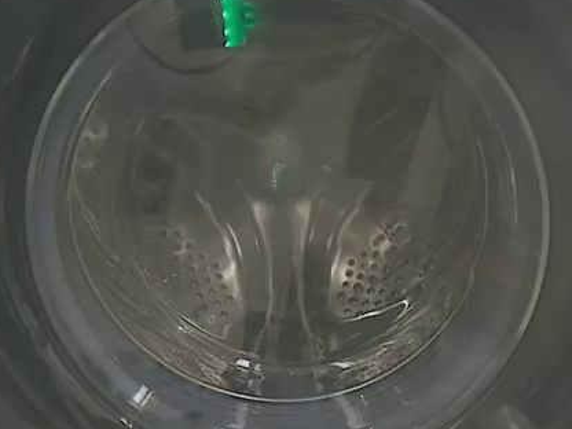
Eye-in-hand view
- point (509, 28) vs point (508, 344) closest: point (509, 28)
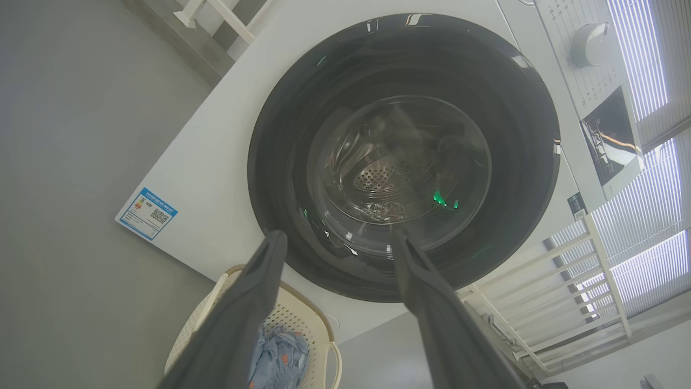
- the round control dial located at (588, 43) vs the white railing located at (540, 314) closest: the round control dial
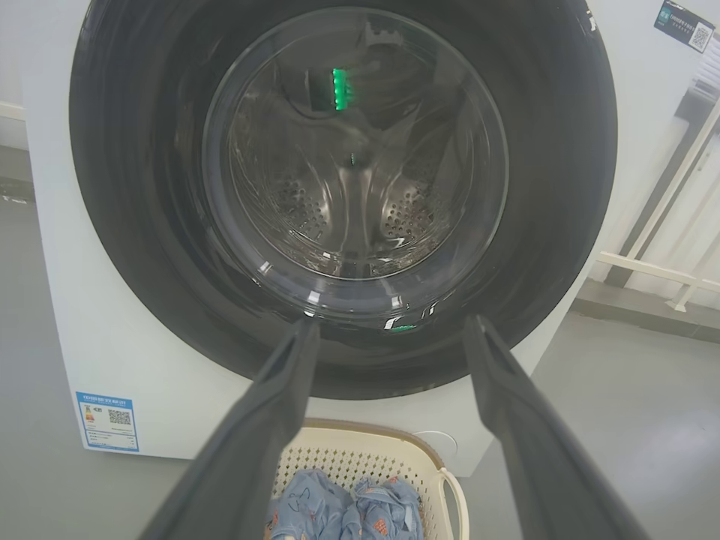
- point (116, 150) vs point (14, 286) closest: point (116, 150)
